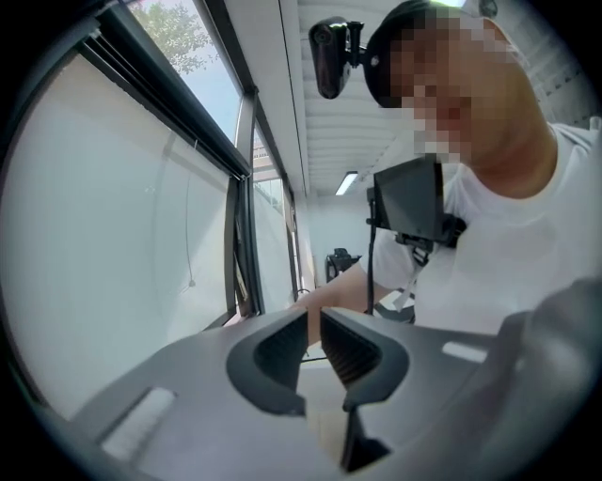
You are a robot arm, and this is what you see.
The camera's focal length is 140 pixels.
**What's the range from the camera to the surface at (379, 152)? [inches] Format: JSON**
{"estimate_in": 83.6}

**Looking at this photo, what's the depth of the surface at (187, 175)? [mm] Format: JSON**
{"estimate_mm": 399}

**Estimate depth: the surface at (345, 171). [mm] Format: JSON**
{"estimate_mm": 2797}

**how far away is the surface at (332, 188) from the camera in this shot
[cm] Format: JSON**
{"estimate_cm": 358.5}

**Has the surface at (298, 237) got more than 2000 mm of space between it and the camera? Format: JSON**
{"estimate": true}

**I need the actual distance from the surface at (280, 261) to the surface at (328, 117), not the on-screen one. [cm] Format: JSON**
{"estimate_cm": 184.8}

